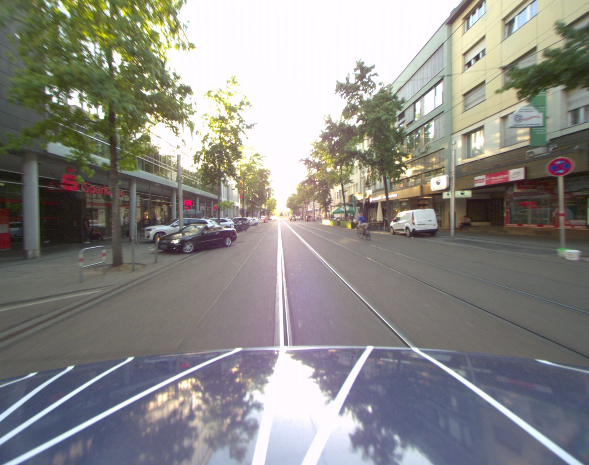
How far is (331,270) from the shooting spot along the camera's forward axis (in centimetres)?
799

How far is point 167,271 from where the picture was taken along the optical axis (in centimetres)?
839

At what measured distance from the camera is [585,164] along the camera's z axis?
9.83 m

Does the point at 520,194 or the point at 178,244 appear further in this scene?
the point at 520,194

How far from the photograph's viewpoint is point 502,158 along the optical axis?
1632 centimetres

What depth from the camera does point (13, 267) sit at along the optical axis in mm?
8368

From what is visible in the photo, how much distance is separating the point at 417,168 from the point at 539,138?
40.9 ft

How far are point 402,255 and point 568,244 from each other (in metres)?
7.69

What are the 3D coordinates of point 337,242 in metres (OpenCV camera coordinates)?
(2.58, 0.59, 15.84)

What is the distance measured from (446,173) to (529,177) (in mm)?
9586

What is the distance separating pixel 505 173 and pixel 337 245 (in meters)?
9.07

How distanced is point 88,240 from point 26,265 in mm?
7982

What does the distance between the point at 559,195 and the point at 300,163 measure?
4102cm

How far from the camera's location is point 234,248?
13844 millimetres

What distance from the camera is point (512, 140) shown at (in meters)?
15.9

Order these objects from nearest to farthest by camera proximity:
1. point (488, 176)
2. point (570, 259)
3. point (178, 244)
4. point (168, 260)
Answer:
point (570, 259) → point (168, 260) → point (178, 244) → point (488, 176)

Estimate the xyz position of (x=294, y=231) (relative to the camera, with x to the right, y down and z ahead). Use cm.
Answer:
(-11, -15, 2660)

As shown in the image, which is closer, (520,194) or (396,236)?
(520,194)

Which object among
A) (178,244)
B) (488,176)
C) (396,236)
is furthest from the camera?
(396,236)

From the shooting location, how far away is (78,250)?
41.5ft

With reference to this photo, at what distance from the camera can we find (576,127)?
12.6 m

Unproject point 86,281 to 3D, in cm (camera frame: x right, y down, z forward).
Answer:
(-582, 135, 694)

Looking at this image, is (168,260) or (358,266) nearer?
(358,266)
